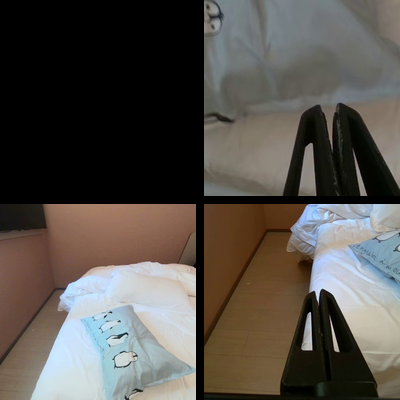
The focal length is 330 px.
the penguin pillow at (266, 40) range from camera ... 38.1 centimeters.
dist the point at (229, 0) to the penguin pillow at (266, 40) ... 6.4 centimeters.
depth reading for the point at (252, 1) ... 38.3 centimeters.
